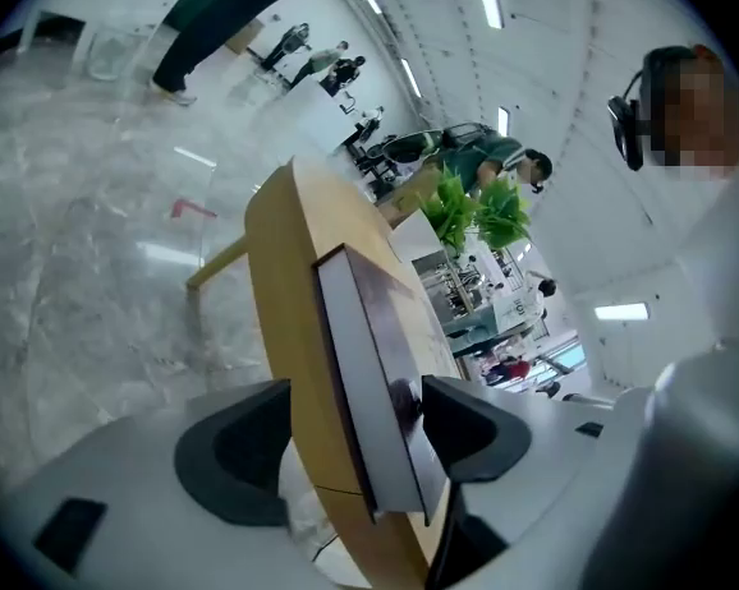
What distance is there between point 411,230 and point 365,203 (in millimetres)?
126

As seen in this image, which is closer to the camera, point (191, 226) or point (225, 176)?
point (191, 226)

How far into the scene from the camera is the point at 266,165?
1.00 m

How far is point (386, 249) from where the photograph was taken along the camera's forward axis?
0.38 m

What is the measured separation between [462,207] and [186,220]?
2.754 feet

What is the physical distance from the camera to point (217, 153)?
652 millimetres

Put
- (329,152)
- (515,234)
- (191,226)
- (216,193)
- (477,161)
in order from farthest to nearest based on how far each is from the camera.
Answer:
(329,152) > (477,161) > (216,193) > (191,226) > (515,234)

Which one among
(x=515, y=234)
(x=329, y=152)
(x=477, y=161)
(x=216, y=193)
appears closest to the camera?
(x=515, y=234)

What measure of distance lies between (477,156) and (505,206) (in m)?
0.98

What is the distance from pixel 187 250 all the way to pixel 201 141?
25.70 inches

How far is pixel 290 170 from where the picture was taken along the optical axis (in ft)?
0.58

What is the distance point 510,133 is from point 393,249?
410.5 centimetres

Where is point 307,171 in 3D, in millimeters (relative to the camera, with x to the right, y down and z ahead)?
(-77, -155, 208)

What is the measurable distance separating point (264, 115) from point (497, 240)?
2233mm

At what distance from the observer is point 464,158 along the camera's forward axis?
977 millimetres

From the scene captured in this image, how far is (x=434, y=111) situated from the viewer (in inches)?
152.27

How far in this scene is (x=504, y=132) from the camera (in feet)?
7.03

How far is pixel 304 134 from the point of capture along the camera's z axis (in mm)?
2061

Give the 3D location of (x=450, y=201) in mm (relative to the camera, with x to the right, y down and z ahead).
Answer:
(168, -190, 355)

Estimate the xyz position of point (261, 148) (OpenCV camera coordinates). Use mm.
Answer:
(-742, -1020, 1015)

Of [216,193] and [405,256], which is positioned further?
[216,193]

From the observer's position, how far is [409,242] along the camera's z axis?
0.40 m

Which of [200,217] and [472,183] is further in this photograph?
[472,183]
